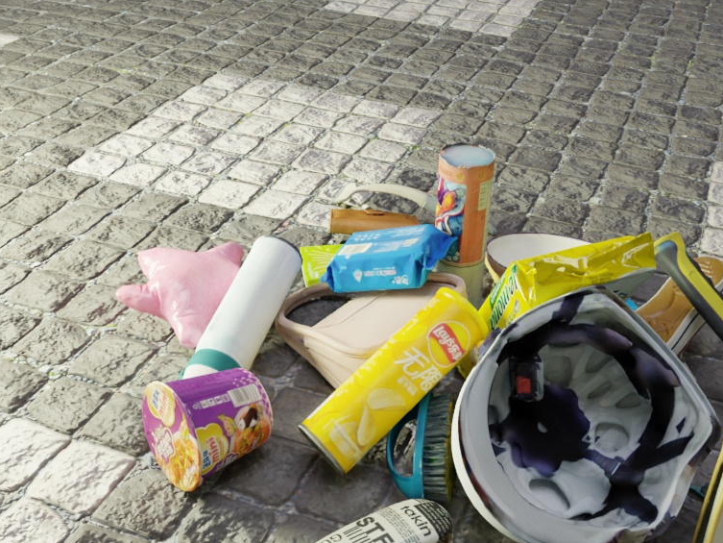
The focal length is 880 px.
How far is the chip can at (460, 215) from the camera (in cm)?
110.7
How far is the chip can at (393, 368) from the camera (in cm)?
90.8
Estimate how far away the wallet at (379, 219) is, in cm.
127.9
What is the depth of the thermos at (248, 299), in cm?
103.1
